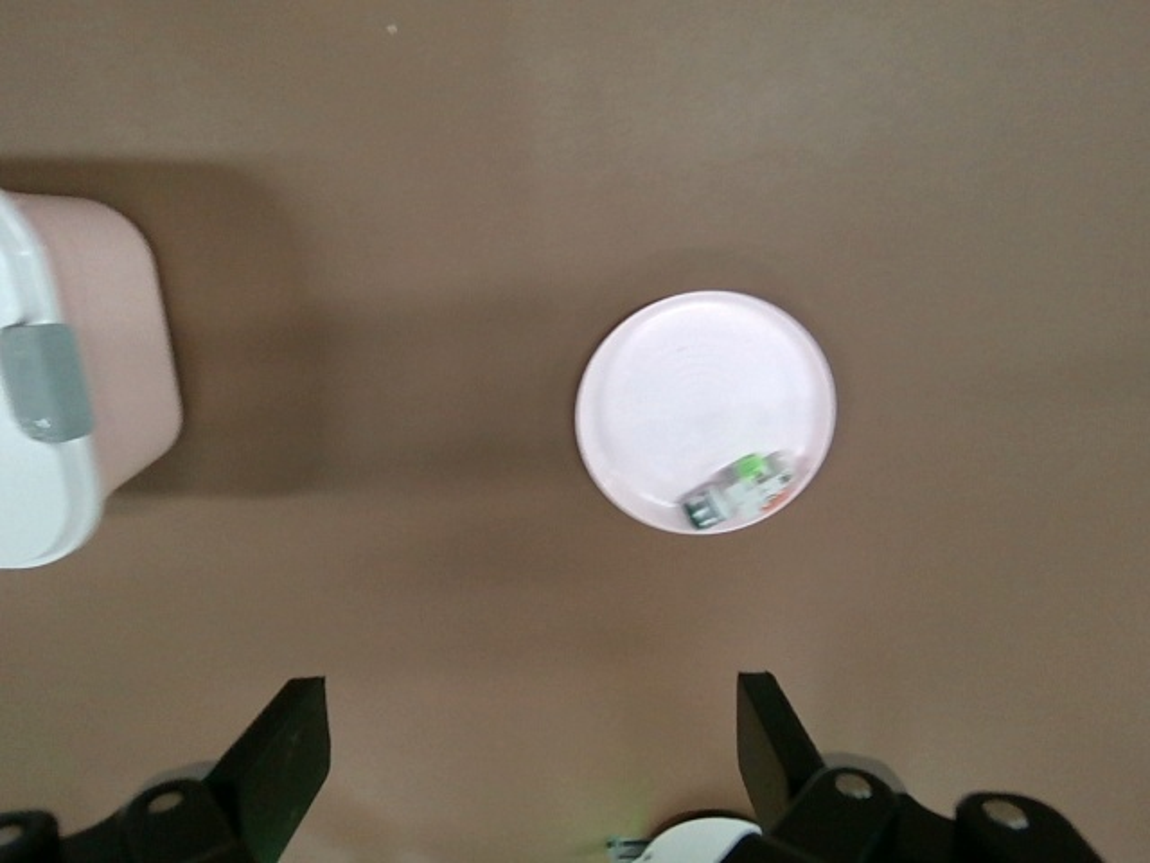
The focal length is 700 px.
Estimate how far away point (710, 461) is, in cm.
53.1
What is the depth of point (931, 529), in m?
0.542
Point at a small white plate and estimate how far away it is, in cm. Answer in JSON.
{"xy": [708, 378], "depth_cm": 51.0}
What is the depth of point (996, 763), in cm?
61.1
